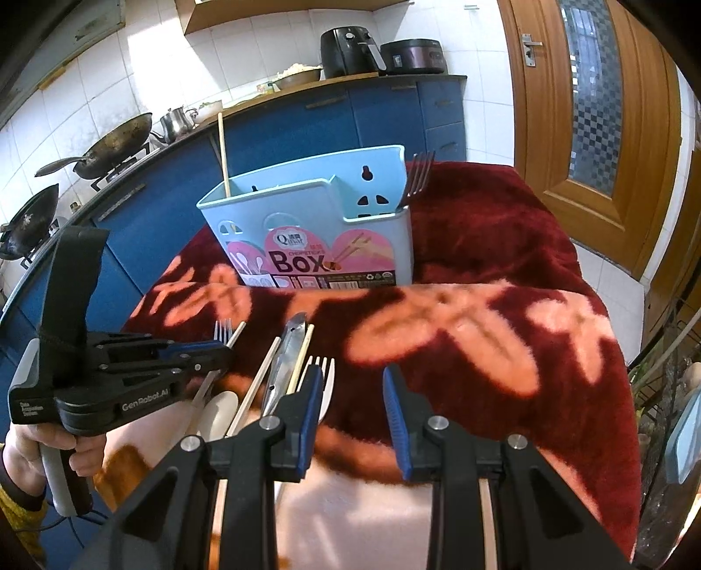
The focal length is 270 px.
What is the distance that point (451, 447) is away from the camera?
6.5 centimetres

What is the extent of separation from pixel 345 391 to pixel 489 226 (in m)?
0.226

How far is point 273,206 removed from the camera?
0.192 meters

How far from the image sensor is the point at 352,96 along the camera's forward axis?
2.309 feet

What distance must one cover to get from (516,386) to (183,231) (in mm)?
767

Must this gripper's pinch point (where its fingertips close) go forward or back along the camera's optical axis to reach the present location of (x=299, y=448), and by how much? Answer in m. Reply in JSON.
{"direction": "back", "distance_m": 0.058}

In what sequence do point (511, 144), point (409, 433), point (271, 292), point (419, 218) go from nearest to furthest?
1. point (409, 433)
2. point (271, 292)
3. point (419, 218)
4. point (511, 144)

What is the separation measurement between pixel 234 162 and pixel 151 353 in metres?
0.628

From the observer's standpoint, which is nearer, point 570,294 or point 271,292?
point 570,294

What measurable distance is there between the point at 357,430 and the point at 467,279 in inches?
6.85

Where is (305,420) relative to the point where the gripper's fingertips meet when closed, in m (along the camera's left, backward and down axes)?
(0.016, 0.047, 0.002)

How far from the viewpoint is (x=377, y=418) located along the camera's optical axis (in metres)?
0.153

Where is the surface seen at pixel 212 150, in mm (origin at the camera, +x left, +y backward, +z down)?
(362, -548, -400)

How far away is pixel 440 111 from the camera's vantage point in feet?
3.194

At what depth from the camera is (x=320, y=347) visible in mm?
201

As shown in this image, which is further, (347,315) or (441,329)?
(347,315)

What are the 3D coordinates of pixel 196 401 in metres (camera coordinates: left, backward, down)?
(0.127, -0.184, 0.080)

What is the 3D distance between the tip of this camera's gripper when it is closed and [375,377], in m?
0.048

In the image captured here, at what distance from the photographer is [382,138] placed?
2.861 ft

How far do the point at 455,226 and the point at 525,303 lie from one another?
129mm

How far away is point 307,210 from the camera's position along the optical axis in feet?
0.622

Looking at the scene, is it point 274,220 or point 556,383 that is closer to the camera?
point 556,383

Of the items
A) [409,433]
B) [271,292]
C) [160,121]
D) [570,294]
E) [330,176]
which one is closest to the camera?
[409,433]

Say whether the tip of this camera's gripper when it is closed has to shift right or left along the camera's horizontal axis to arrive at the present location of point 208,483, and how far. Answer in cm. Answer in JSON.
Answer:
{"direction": "left", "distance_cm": 4.5}

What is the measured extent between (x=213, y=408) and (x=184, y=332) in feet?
0.371

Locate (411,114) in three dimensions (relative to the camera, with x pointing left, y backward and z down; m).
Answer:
(-0.246, -0.888, -0.784)

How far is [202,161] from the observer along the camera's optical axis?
54.7cm
